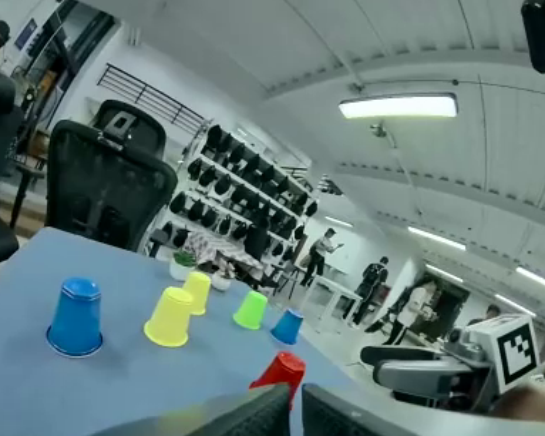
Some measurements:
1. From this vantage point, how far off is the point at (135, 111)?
70.5 centimeters
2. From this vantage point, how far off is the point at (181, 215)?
244.8 centimeters
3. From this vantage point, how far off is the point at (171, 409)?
16.8 centimeters
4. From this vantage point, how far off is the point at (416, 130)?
226.7 centimeters
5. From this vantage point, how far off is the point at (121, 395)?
15.6 centimeters
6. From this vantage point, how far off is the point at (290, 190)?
328.7 centimeters
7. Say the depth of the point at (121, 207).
77.6 centimeters
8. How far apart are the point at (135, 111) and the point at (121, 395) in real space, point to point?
84.9 centimeters
